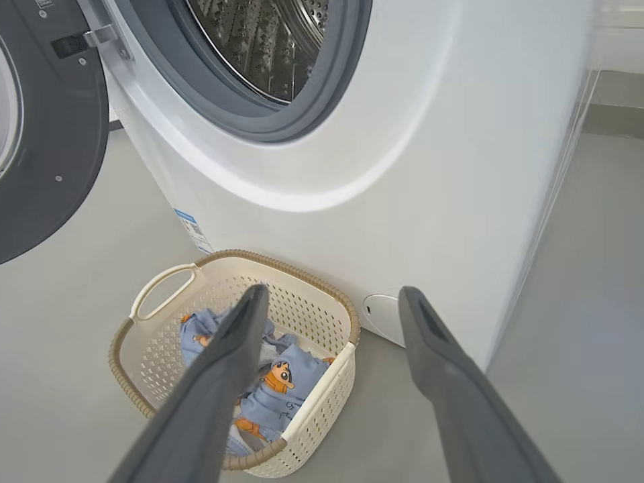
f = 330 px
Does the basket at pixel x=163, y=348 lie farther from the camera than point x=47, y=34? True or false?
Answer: True.
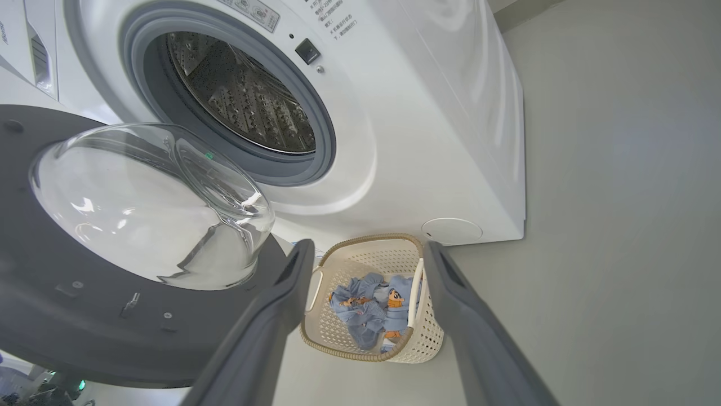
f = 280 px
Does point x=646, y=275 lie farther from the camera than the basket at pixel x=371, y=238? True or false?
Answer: False.
